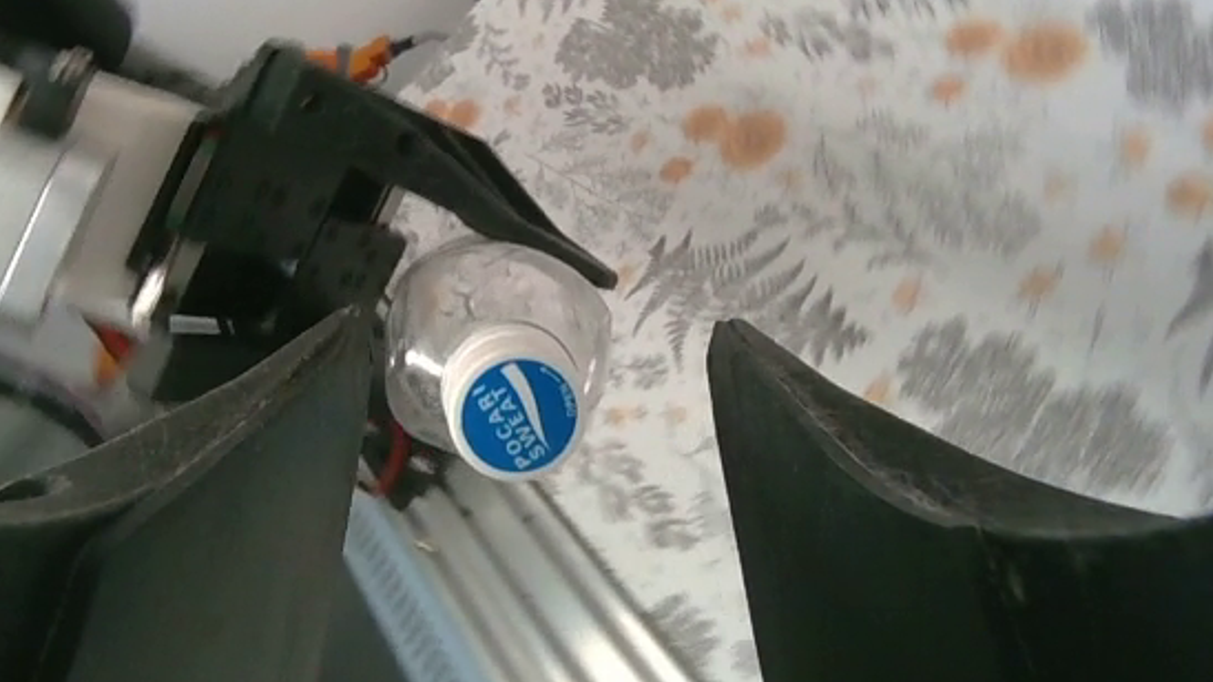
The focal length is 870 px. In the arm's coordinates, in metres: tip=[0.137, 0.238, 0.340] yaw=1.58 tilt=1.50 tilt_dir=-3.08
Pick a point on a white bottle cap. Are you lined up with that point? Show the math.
White bottle cap: at (512, 390)
Where the gripper would land, going straight down: (953, 638)
Offset right in the image ≈ -0.023 m
Offset up in the image ≈ 0.005 m
Image right, in the arm's axes = (cos(yaw), sin(yaw)) = (cos(1.58), sin(1.58)) = (-0.009, 1.000)
Image up, in the arm's axes = (-sin(yaw), cos(yaw)) = (-1.000, -0.009)
Move = offset right · image right + offset up · image up = -0.023 · (-0.009, 1.000) + 0.005 · (-1.000, -0.009) = (-0.005, -0.023) m
New position = tip + move = (0.137, 0.238) + (-0.005, -0.023) = (0.132, 0.215) m
Length of the move = √((-0.005)² + (-0.023)²) = 0.024 m
Lined up (within 0.02 m)? 0.024 ≥ 0.02, so no
